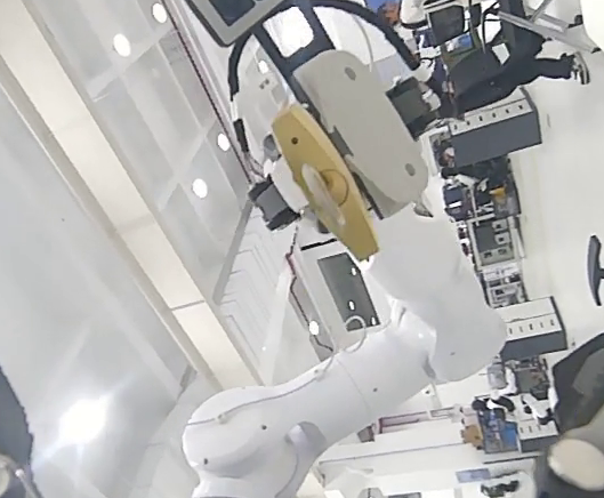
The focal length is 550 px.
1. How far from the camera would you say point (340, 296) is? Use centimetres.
I'd say 584.3 centimetres.
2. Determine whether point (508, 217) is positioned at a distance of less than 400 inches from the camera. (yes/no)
yes
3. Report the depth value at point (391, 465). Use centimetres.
Somewhere near 563.5 centimetres.
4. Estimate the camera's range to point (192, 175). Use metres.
Estimated at 5.274 metres.
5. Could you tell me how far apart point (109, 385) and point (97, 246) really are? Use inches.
About 42.6 inches apart.
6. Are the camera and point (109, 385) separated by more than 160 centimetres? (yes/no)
yes
